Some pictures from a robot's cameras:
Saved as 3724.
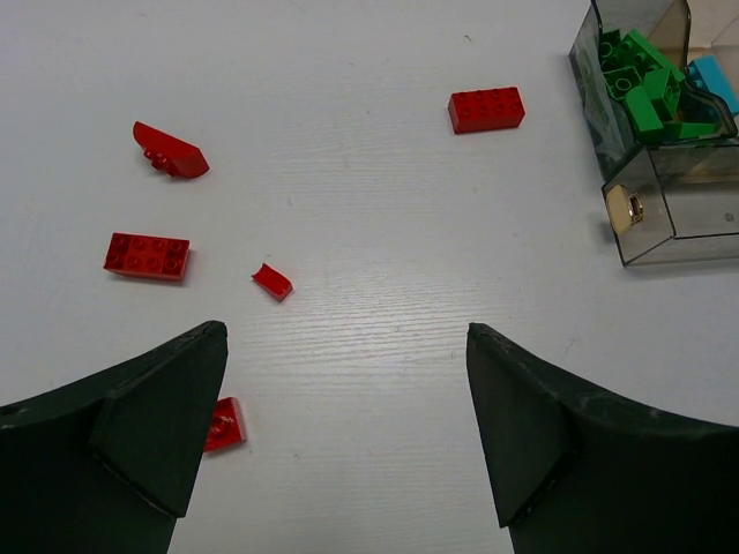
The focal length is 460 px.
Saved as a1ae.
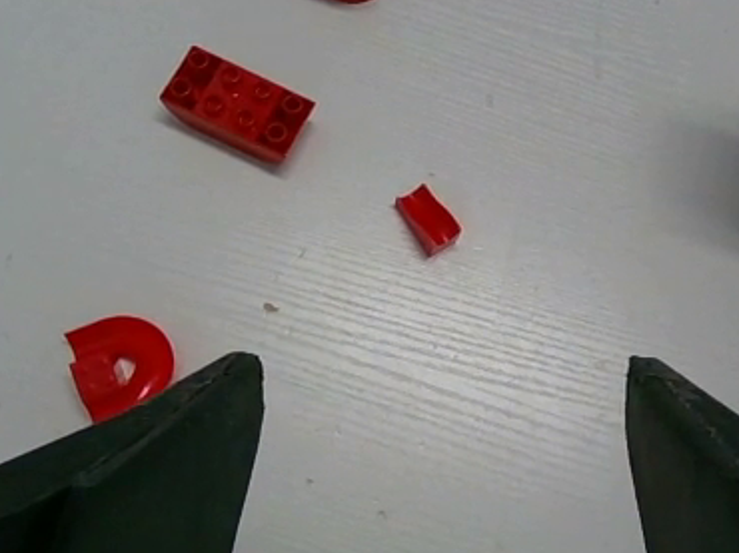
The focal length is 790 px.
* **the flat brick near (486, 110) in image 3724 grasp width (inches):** 1.4
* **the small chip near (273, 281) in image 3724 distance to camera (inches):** 14.4
